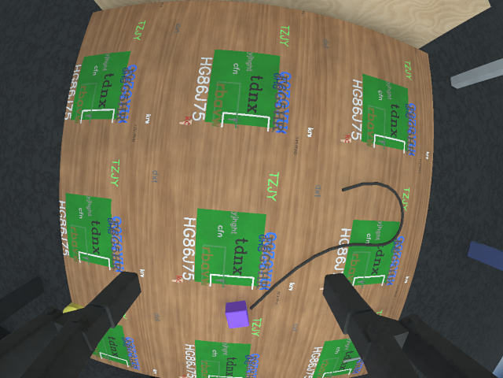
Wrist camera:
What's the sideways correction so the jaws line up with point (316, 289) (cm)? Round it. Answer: 14 centimeters to the right
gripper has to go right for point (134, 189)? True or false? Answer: False
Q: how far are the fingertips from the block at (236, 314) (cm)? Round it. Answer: 31 centimeters
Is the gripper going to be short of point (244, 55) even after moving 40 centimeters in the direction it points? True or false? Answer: False
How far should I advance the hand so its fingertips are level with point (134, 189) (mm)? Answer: 278 millimeters
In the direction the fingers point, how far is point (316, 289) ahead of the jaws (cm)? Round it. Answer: 28 centimeters
